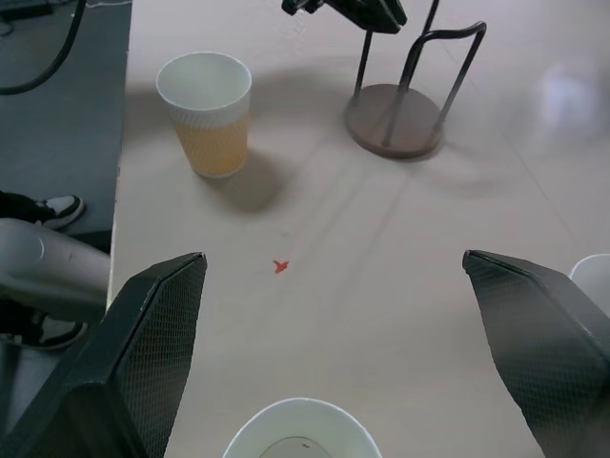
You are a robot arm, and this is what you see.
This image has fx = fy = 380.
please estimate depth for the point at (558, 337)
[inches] 2.7 inches
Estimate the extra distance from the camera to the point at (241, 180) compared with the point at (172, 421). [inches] 10.6 inches
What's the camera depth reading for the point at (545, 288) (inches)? 2.8 inches
